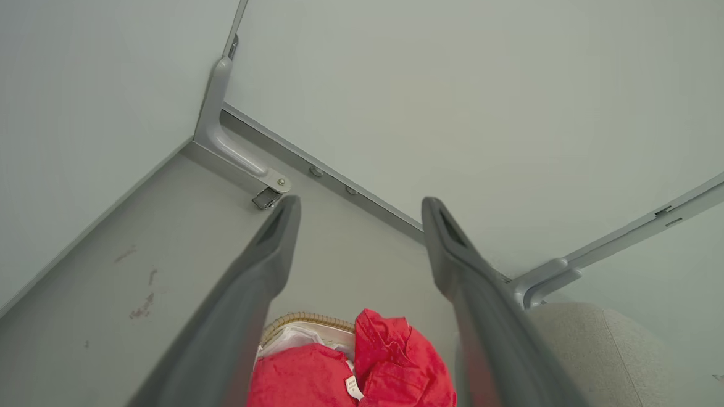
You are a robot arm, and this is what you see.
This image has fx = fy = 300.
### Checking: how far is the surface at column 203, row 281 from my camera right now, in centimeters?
50.7 centimetres

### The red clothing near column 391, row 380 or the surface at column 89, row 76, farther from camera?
the red clothing near column 391, row 380

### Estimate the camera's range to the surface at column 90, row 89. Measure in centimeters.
24.4 centimetres

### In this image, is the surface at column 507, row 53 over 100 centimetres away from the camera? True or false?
false

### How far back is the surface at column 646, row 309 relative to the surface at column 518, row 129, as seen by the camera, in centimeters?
32.1 centimetres

